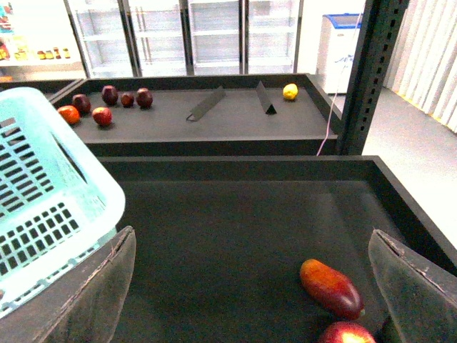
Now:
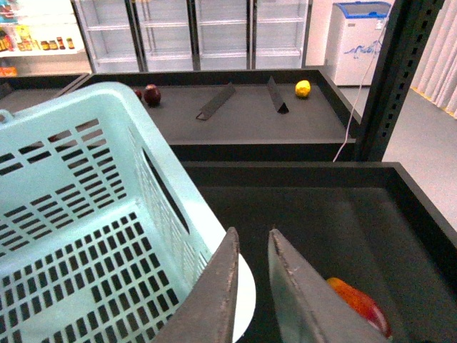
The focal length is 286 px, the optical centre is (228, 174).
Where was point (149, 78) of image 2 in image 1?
[141, 83]
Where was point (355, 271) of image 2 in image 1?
[334, 255]
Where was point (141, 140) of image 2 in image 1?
moved
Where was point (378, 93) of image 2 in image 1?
[355, 89]
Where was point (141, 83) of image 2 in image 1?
[134, 87]
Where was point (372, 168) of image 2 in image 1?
[352, 161]
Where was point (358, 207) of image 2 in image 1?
[339, 198]
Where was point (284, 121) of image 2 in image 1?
[271, 121]
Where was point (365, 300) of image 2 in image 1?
[341, 278]
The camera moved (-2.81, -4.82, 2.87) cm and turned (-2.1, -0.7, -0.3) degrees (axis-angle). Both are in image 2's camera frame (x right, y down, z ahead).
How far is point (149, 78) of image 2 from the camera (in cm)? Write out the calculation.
In image 1: (141, 83)
Lens distortion: small
Corrected for the turn = (141, 83) rotated by (2.1, 0.7, 0.3) degrees = (144, 71)
Shift in y = 71 - 78 = -7 px, too small to triangulate
Estimated depth ≈ 145.2 cm
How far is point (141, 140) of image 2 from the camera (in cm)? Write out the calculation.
In image 1: it moved, so can't triangulate
Estimated depth ≈ 27.7 cm
